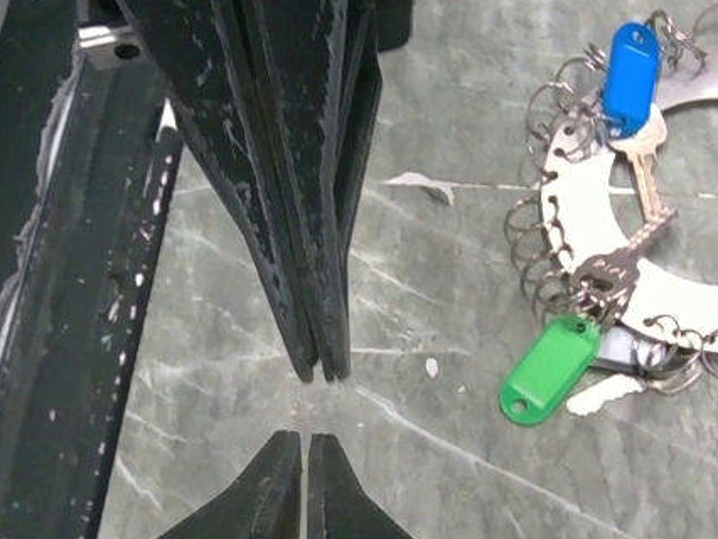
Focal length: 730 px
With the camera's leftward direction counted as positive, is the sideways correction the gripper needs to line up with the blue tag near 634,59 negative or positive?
Negative.
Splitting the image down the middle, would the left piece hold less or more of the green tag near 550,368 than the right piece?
Less.
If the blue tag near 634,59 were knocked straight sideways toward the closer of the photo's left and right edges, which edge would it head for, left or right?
Right.
